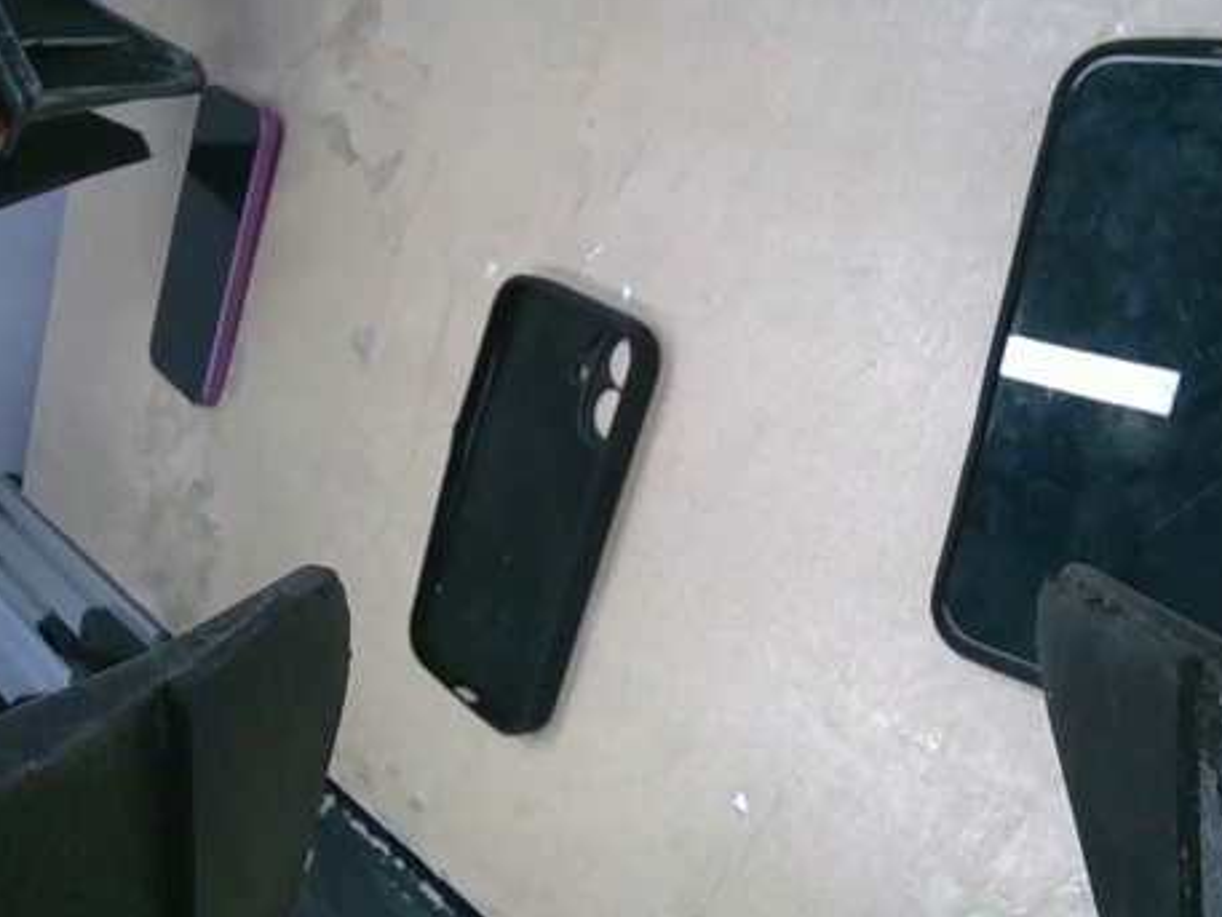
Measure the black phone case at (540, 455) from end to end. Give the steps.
Physical size ≈ 15.3 cm
Edge pixels: (466, 698), (590, 297)
Apparent size = sqrt((590 - 466)^2 + (698 - 297)^2) = 420 px
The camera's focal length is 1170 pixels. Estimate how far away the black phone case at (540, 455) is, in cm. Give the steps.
Depth = focal length * physical size / apparent size = 1170 * 15.3 / 420 = 42.6 cm
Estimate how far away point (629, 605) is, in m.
0.377
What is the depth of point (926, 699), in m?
0.307
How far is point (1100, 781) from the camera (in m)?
0.127
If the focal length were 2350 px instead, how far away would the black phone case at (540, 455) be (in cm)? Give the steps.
Depth = focal length * physical size / apparent size = 2350 * 15.3 / 420 = 85.6 cm
